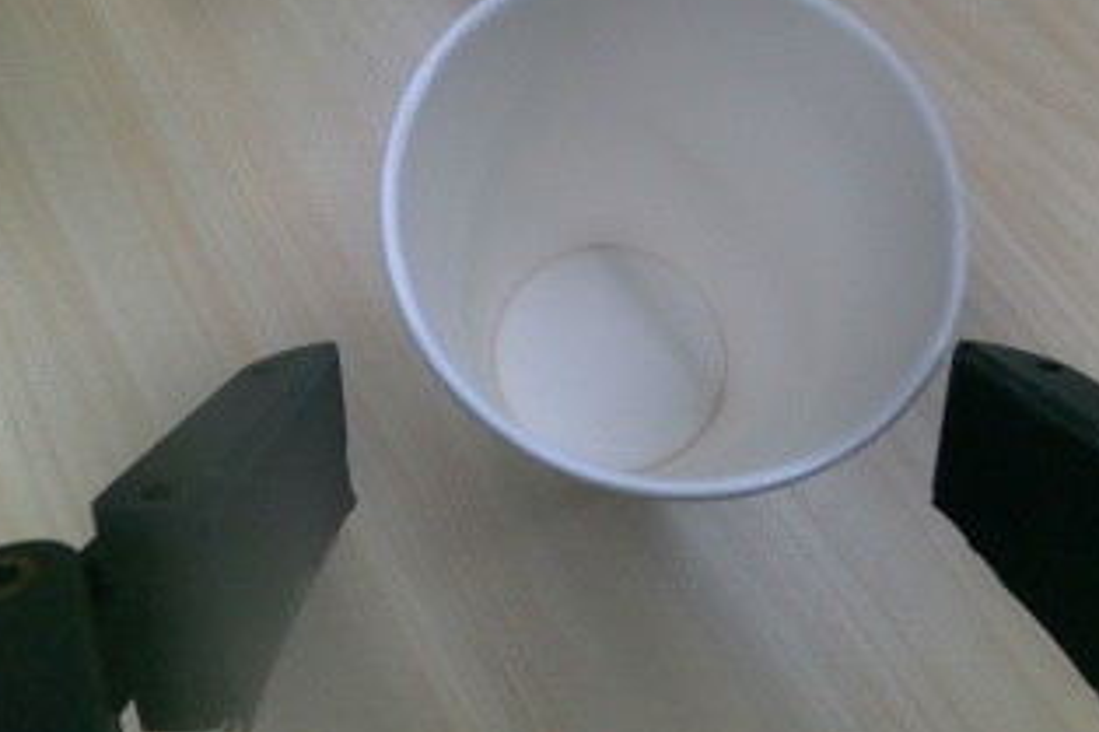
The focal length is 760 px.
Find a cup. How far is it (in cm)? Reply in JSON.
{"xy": [673, 180], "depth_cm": 15.8}
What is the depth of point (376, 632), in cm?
16.7
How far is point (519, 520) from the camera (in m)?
0.175
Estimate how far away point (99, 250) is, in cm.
18.8
